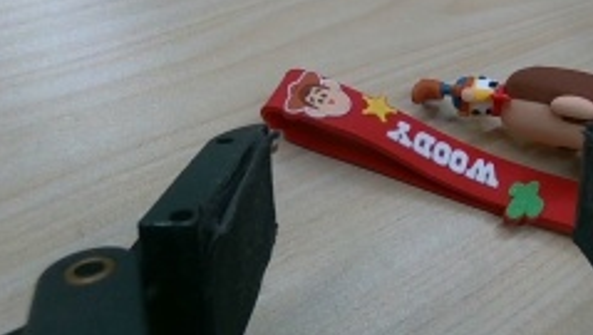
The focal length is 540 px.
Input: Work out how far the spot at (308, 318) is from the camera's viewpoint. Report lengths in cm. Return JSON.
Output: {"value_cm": 12.3}
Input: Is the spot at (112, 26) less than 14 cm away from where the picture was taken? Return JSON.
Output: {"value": false}
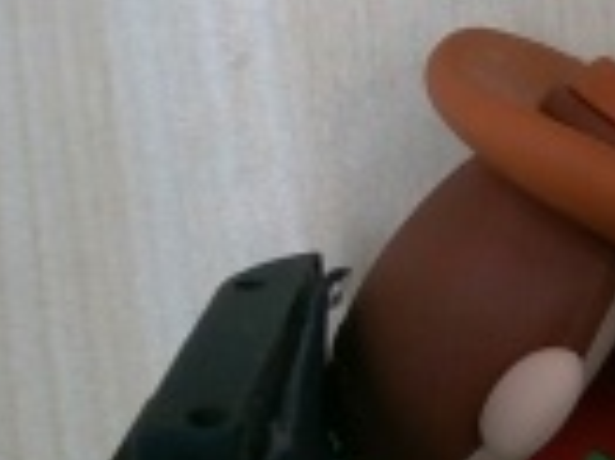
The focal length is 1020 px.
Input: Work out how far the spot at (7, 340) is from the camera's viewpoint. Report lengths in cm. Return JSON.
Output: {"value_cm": 12.8}
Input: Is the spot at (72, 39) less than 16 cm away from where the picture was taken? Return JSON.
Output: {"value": true}
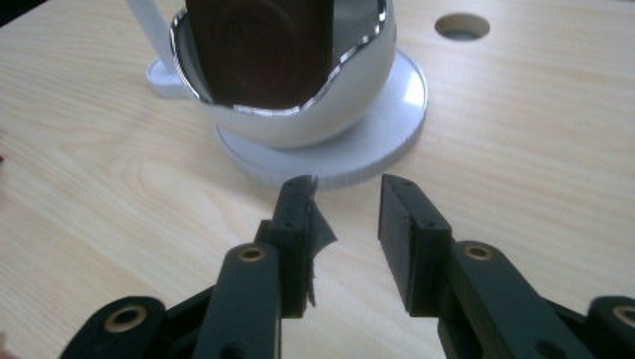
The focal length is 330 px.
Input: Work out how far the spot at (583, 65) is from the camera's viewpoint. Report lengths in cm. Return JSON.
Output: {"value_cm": 26.5}
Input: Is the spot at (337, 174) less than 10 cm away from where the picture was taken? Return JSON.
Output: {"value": false}
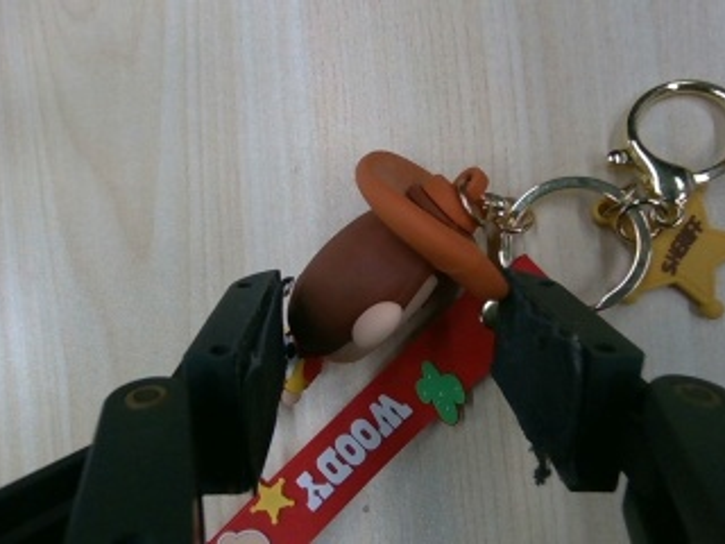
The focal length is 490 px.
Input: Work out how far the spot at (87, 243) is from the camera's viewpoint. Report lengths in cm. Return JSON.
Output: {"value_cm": 14.0}
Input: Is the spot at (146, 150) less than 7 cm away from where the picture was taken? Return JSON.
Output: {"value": false}
